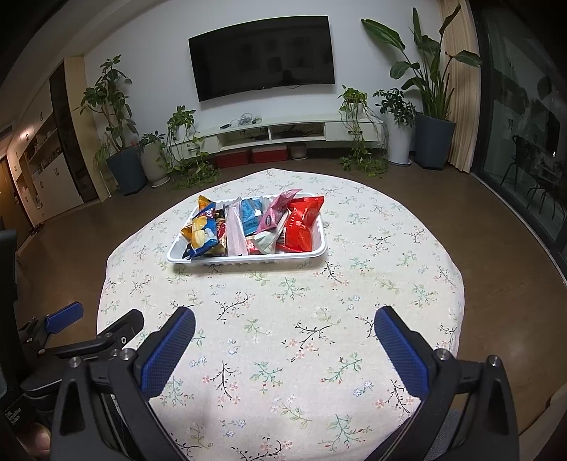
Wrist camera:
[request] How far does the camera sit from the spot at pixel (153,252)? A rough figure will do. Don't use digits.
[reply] forty-one centimetres
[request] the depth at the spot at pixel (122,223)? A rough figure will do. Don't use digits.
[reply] one hundred fifty-eight centimetres
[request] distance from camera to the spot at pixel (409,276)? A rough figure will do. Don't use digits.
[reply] thirty centimetres
